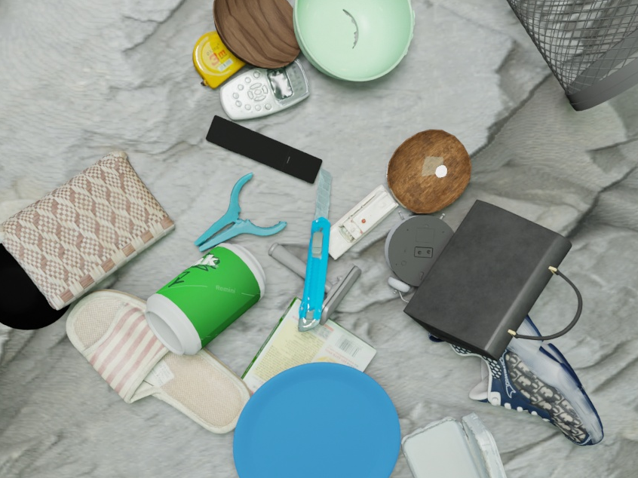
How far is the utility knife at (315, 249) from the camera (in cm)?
88.1
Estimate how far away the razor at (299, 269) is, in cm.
90.5
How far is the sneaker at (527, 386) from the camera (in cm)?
94.8
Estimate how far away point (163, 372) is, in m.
0.86
